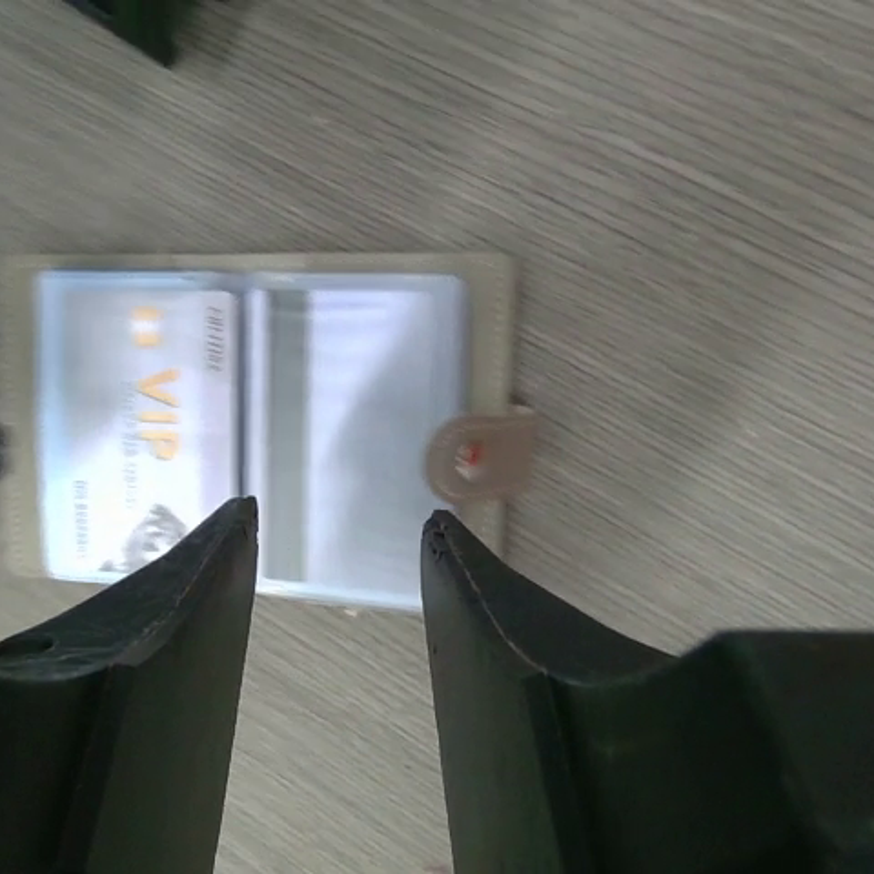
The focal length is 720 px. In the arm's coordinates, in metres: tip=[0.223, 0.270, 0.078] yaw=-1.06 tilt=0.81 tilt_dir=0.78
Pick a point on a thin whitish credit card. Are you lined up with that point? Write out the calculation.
Thin whitish credit card: at (137, 346)
Spot straight below the gripper: (389, 483)
Offset right in the image ~ -0.075 m
Offset up in the image ~ 0.038 m
Image right, in the arm's axes = (cos(yaw), sin(yaw)) = (cos(-1.06), sin(-1.06)) = (0.489, -0.872)
Image up, in the arm's axes = (-sin(yaw), cos(yaw)) = (0.872, 0.489)
Move = offset right * image right + offset up * image up = -0.075 * (0.489, -0.872) + 0.038 * (0.872, 0.489) = (-0.004, 0.084) m
New position = tip + move = (0.223, 0.270) + (-0.004, 0.084) = (0.219, 0.354) m
Length of the move = sqrt((-0.004)**2 + 0.084**2) = 0.084 m
Lined up (within 0.02 m)? 0.084 >= 0.02, so no
